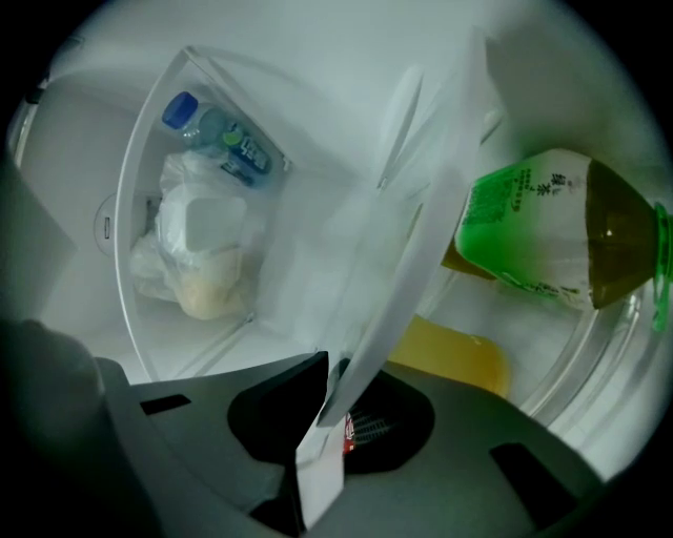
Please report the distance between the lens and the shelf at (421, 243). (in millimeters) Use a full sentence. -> From the lens, the shelf at (421, 243) is about 46 mm away.
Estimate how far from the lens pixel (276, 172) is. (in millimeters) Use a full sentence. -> Pixel (276, 172) appears at a camera distance of 265 mm.
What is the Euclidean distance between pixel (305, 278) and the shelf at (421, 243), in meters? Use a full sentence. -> The Euclidean distance from pixel (305, 278) to the shelf at (421, 243) measures 0.315 m.
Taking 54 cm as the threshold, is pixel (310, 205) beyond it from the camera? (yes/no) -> no
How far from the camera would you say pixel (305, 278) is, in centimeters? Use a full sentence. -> The camera is separated from pixel (305, 278) by 34.5 cm.
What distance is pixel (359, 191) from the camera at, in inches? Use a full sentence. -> Pixel (359, 191) appears at a camera distance of 11.6 in.
